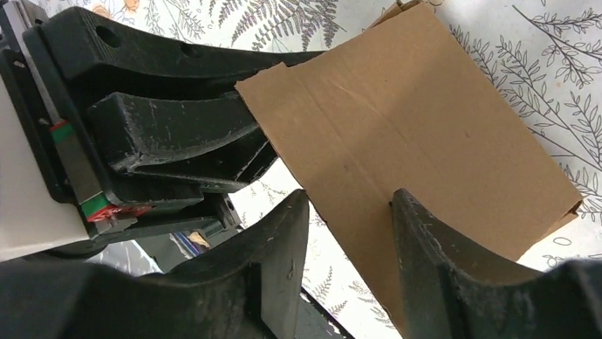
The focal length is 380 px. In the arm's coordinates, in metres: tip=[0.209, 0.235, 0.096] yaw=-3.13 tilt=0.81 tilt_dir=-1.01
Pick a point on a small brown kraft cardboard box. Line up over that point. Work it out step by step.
Small brown kraft cardboard box: pixel (386, 117)
Where the gripper would land: (350, 194)
Offset right in the picture ~ 0.003 m
Offset up in the picture ~ 0.028 m
Picture right, in the arm's axes = (cos(yaw), sin(yaw)) = (cos(-3.13), sin(-3.13)) = (-1.000, -0.012)
Picture up, in the arm's axes = (-sin(yaw), cos(yaw)) = (0.012, -1.000)
Move = offset right * picture right + offset up * picture up = 0.003 * (-1.000, -0.012) + 0.028 * (0.012, -1.000) = (-0.003, -0.028) m
Goal = tip + move = (0.209, 0.235) + (-0.003, -0.028) = (0.206, 0.207) m
Distance to move = sqrt((-0.003)**2 + (-0.028)**2) = 0.028 m
Lined up before the move (within 0.02 m)? 0.028 >= 0.02, so no
